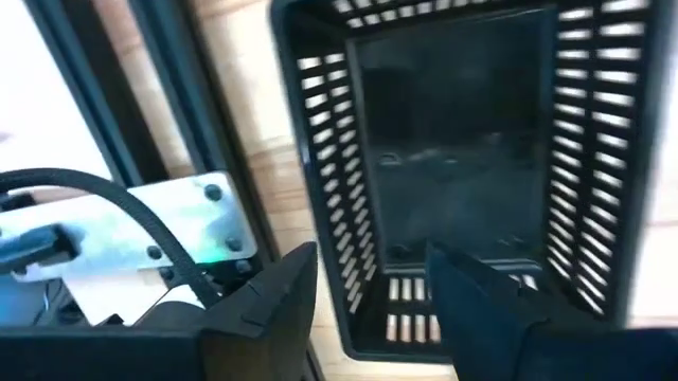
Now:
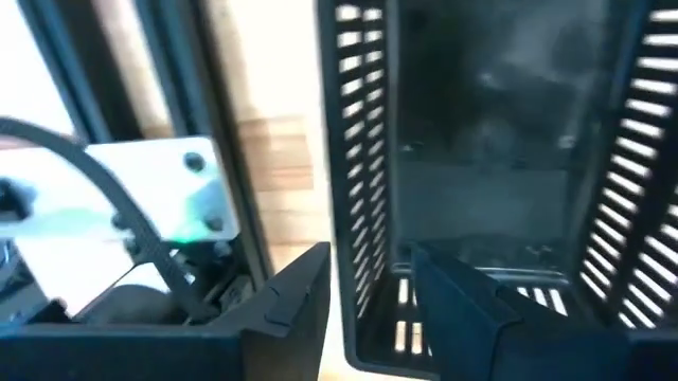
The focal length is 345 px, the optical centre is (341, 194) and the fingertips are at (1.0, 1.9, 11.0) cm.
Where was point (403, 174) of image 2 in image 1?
[382, 185]
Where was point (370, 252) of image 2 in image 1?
[357, 254]
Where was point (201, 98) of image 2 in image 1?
[215, 140]
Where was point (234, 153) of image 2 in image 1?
[246, 183]
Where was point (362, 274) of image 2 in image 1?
[350, 274]
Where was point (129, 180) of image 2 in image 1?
[162, 214]
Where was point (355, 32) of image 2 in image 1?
[318, 76]
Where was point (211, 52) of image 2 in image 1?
[221, 100]
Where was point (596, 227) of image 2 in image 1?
[553, 215]
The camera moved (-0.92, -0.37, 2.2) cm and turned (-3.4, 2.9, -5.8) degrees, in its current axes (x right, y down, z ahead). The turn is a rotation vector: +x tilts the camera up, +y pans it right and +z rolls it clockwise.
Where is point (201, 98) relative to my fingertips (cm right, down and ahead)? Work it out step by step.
In image 1: (215, 140)
Lens distortion: small
Corrected for the turn = (215, 140) rotated by (3.4, -2.9, 5.8) degrees = (201, 104)
Shift in y = 104 - 98 = 6 px, too small to triangulate
Depth by eye ≈ 13.2 cm
Right of the camera = (x - centre x) * depth / focal length = (201 - 341) * 13.2 / 345 = -5.4 cm
Down from the camera = (y - centre y) * depth / focal length = (98 - 194) * 13.2 / 345 = -3.7 cm
Offset = (right, down, depth) - fingertips = (-5.4, -3.7, 13.2) - (1.0, 1.9, 11.0) = (-6.4, -5.6, 2.2) cm
Between the fingers? no
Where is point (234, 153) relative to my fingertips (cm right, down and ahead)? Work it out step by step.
In image 1: (246, 183)
Lens distortion: small
Corrected for the turn = (246, 183) rotated by (3.4, -2.9, 5.8) degrees = (229, 151)
Shift in x = 229 - 234 = -5 px, too small to triangulate
Depth by eye ≈ 15.3 cm
Right of the camera = (x - centre x) * depth / focal length = (234 - 341) * 15.3 / 345 = -4.7 cm
Down from the camera = (y - centre y) * depth / focal length = (153 - 194) * 15.3 / 345 = -1.8 cm
Offset = (right, down, depth) - fingertips = (-4.7, -1.8, 15.3) - (1.0, 1.9, 11.0) = (-5.7, -3.7, 4.3) cm
Between the fingers? no
